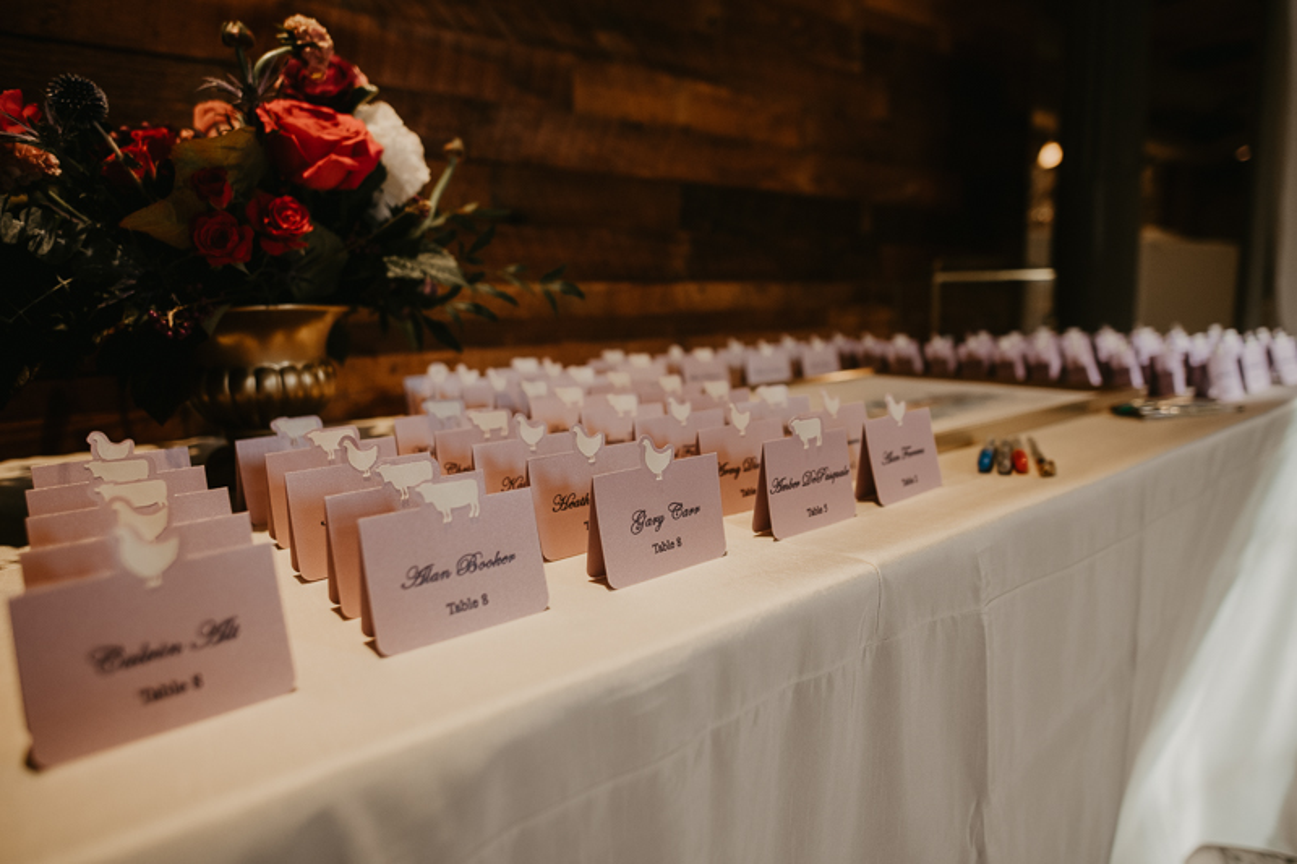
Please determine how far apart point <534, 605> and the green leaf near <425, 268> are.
about 30.1 centimeters

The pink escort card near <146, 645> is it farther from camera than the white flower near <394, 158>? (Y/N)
N

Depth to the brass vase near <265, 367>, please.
about 58.7 centimeters

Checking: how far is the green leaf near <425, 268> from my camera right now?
about 60.6 centimeters

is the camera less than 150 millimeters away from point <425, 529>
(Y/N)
N

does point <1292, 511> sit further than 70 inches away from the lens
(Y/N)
N

